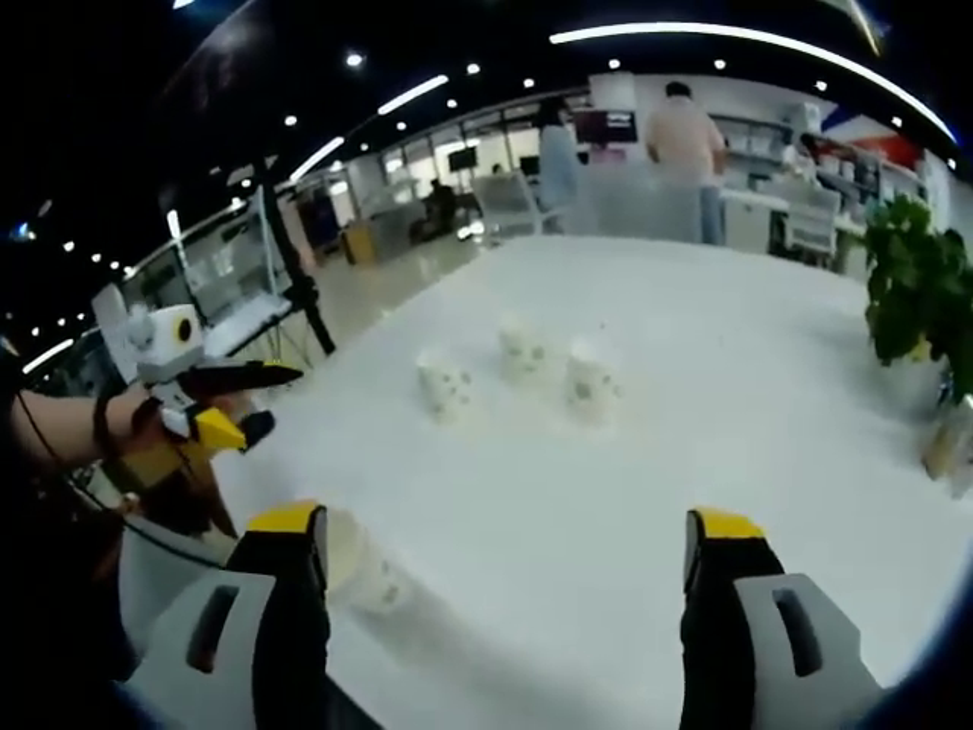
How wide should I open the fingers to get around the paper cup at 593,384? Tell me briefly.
2.2 in wide.
